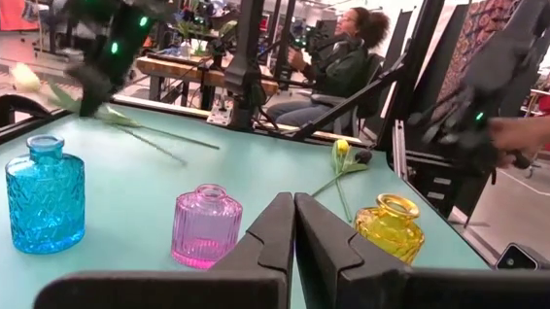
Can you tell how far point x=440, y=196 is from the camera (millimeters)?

about 846 mm

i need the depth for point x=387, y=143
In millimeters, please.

about 809 mm

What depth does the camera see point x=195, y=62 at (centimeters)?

about 188 cm

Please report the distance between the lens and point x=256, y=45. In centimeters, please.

about 69 cm

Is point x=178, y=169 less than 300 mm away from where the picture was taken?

no

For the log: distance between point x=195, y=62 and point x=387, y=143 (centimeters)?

about 142 cm

